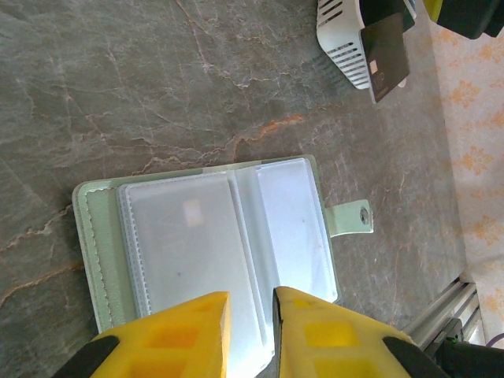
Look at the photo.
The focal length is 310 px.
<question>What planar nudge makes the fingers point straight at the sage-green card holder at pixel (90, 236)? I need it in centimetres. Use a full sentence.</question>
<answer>Depth aside, aligning with the sage-green card holder at pixel (90, 236) needs a move of 5.3 centimetres to the left and 1.4 centimetres up.</answer>
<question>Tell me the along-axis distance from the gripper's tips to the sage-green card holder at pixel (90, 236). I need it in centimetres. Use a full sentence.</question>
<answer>The remaining forward travel before the fingers are even with the sage-green card holder at pixel (90, 236) is 1.4 centimetres.</answer>
